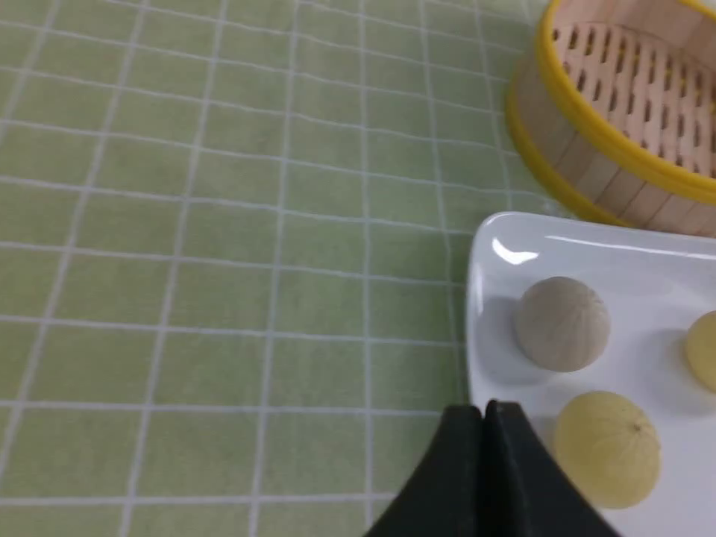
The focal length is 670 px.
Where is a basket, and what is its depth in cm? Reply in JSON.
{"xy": [662, 127], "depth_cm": 49.6}
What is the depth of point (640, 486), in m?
0.305
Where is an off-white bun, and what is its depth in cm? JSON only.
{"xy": [563, 325], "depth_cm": 34.3}
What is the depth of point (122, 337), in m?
0.311
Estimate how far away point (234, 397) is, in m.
0.310
